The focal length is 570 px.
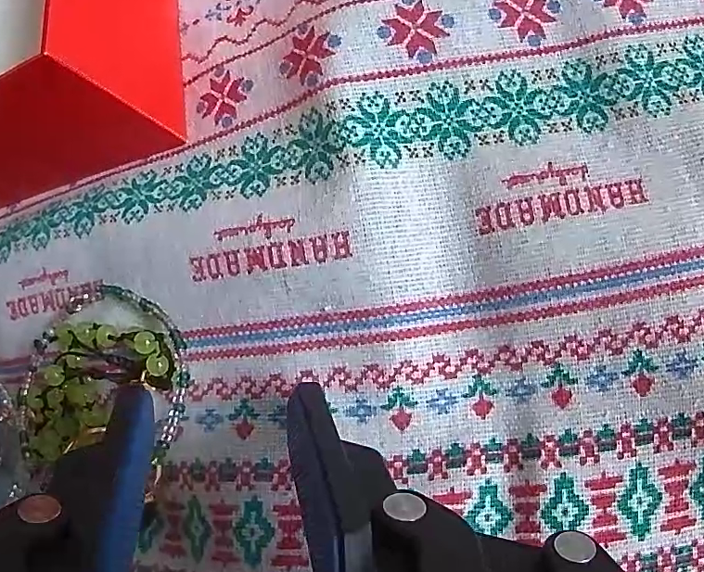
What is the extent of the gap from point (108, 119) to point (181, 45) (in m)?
0.043

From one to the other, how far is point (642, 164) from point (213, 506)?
127mm

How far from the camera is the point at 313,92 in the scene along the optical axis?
0.132 meters

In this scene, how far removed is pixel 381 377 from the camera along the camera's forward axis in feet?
0.419

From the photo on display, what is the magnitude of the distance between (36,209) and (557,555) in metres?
0.164

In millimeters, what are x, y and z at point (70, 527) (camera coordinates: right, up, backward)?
(-40, -37, -72)

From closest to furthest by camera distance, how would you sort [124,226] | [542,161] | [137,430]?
[137,430], [542,161], [124,226]

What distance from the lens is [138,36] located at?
0.131 m

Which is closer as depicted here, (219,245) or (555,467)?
(555,467)

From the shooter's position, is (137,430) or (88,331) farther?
(88,331)

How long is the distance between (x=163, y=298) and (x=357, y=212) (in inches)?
2.13

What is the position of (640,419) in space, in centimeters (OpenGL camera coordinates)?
(6.4, -2.9, -11.2)

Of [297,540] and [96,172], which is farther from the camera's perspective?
[96,172]

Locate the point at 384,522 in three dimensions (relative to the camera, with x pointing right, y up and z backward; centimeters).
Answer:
(0.6, -3.5, -8.0)

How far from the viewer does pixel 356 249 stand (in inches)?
5.04

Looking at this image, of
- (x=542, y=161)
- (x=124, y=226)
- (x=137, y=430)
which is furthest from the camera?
(x=124, y=226)

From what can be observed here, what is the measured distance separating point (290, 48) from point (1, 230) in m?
0.109

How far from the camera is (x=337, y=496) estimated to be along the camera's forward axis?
0.279ft

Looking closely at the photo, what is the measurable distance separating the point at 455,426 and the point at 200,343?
0.064 meters

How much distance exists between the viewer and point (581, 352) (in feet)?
0.386

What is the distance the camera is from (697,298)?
108mm

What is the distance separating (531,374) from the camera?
0.121 meters

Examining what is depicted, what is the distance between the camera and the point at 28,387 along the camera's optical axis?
0.144 metres
